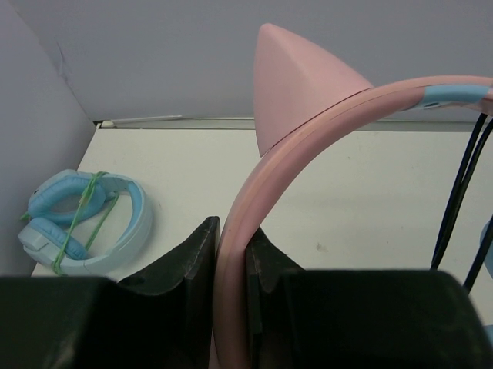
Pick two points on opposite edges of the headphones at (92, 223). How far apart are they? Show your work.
Actual size ≈ 18.2 cm
Opposite edges: (31, 219), (149, 228)
Size in the image = sqrt((149 - 31)^2 + (228 - 219)^2) = 118 px
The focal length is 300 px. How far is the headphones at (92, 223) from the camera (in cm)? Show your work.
Distance = focal length * actual size / size in the image = 300 * 18.2 / 118 = 46.3 cm
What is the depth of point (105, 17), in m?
0.495
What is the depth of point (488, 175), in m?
0.537
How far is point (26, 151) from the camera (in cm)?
53.0
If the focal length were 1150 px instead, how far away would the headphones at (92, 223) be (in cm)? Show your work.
Distance = focal length * actual size / size in the image = 1150 * 18.2 / 118 = 177.4 cm
